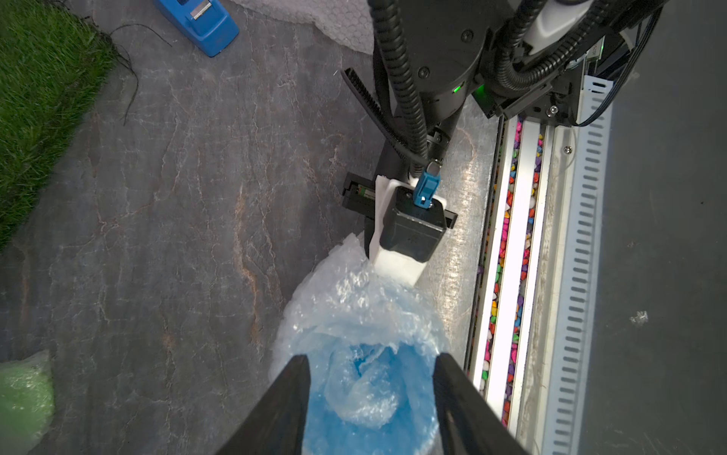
Q: If the blue tape dispenser @ (200, 18) were pushed a little toward the left edge of the frame, would it get farther from the centre? Return JSON.
A: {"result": "yes"}
Q: After exchanging the two side halves of this picture, would the left half contain the blue tape dispenser @ (200, 18)? Return JSON.
A: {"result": "no"}
